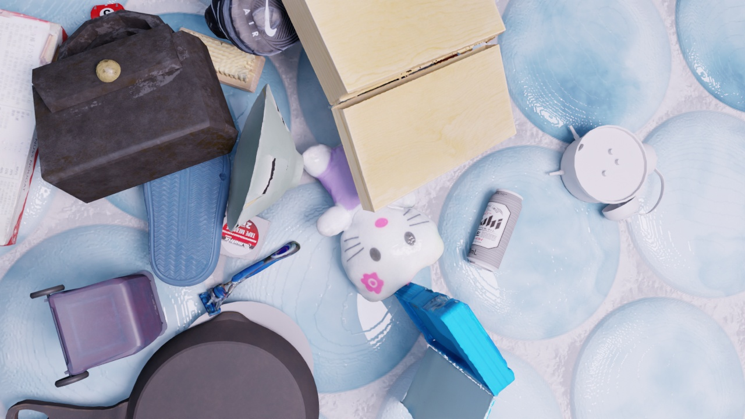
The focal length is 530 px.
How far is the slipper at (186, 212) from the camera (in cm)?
65.4
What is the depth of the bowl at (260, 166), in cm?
62.4
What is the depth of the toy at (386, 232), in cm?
67.3
